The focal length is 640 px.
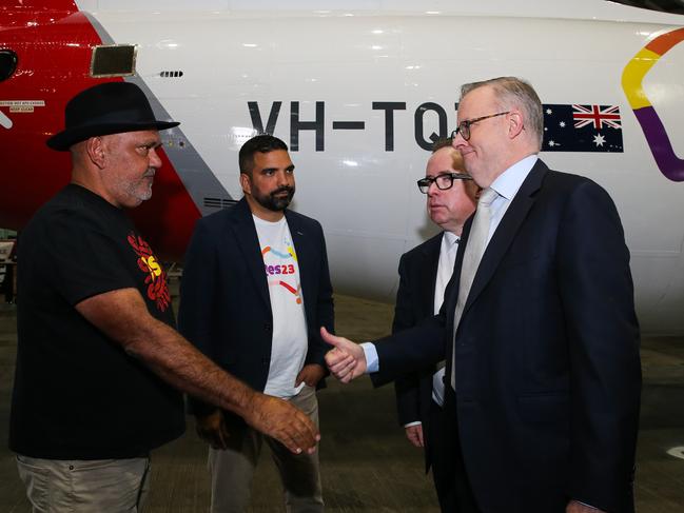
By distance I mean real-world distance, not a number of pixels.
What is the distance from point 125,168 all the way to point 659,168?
10.4 ft

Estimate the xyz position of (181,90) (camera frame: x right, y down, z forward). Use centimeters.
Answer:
(-95, -99, 378)

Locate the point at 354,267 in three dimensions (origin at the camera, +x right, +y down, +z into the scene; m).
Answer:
(0.08, 0.07, 4.05)

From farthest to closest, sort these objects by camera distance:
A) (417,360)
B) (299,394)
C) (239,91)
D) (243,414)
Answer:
(239,91) > (299,394) > (417,360) > (243,414)

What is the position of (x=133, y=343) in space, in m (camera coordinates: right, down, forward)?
(-0.58, 0.25, 1.79)

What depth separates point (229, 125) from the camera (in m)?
3.76

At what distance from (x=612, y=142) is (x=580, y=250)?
247cm

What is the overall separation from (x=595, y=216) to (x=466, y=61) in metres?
2.44

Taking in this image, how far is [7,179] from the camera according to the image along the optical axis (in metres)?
3.83

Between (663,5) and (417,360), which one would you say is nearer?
(417,360)

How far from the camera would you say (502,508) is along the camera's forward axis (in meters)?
1.82

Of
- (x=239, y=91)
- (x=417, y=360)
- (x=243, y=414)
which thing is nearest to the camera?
(x=243, y=414)

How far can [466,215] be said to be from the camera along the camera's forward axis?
9.03ft

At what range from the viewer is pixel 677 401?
6.15 meters

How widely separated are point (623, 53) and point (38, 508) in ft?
12.7

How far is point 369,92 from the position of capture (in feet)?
12.4

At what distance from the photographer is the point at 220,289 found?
2852 mm

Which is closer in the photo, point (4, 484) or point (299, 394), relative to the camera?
point (299, 394)

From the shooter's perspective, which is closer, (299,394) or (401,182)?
(299,394)

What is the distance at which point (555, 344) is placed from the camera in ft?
5.74

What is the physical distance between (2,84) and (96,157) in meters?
2.22

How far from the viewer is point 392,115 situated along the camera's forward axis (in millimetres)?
3764

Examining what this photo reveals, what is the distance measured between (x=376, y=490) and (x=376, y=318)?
28.7 feet
